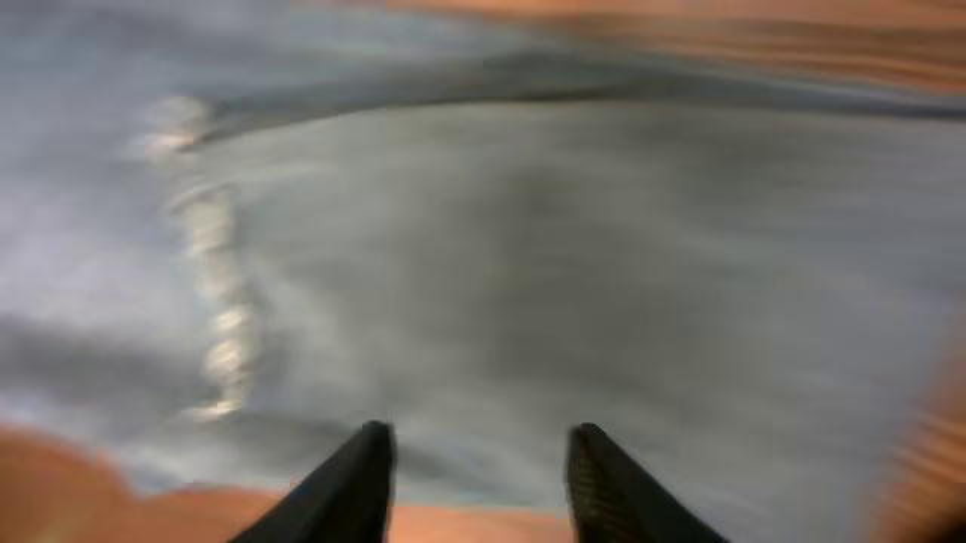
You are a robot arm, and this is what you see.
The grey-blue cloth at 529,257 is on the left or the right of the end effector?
Right
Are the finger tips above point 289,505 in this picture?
Yes
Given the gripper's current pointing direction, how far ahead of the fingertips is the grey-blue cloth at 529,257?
Roughly 0.103 meters
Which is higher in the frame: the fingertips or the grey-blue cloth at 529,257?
The grey-blue cloth at 529,257
